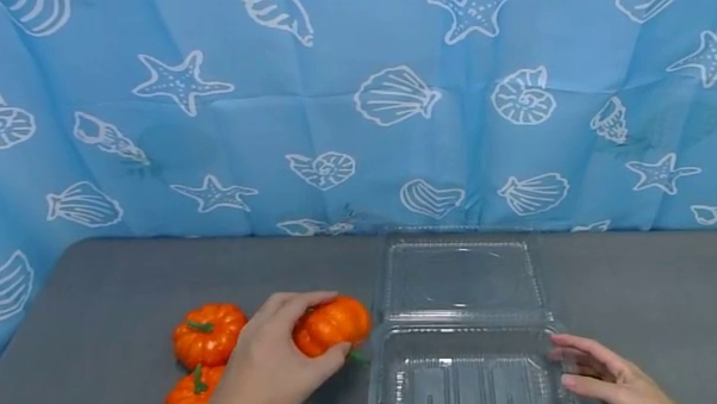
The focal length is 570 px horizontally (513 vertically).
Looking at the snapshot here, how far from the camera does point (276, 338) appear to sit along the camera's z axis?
0.548 metres

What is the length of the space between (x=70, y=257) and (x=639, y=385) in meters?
0.787

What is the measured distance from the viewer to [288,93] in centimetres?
65.2

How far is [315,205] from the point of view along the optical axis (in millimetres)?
818

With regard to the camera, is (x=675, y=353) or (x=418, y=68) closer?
(x=418, y=68)

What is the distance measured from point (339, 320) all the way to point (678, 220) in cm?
52.7

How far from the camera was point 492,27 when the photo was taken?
1.799ft

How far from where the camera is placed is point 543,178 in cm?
72.2

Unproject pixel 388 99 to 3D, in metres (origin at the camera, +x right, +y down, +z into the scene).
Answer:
(0.034, -0.132, 0.652)

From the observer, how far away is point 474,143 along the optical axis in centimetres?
69.6

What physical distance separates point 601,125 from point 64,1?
0.586 meters

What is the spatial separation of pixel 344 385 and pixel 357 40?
45.3 centimetres

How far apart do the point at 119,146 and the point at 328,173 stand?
252 millimetres

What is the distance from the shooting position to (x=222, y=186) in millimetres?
787

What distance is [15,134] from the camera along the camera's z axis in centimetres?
74.4

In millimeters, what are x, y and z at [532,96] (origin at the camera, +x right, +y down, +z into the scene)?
(199, -133, 622)

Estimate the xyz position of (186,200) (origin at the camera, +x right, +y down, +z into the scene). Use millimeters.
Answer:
(-226, -7, 823)

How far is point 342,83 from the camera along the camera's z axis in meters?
0.633

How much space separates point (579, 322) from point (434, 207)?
9.81 inches
